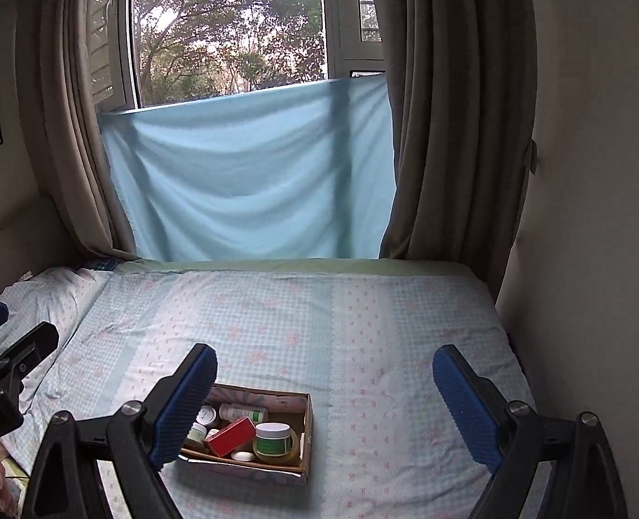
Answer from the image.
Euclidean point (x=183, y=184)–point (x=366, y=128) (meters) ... 0.803
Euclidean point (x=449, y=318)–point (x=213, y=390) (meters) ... 0.665
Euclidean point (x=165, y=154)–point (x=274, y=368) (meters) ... 0.992
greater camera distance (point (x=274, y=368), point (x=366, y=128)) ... point (x=366, y=128)
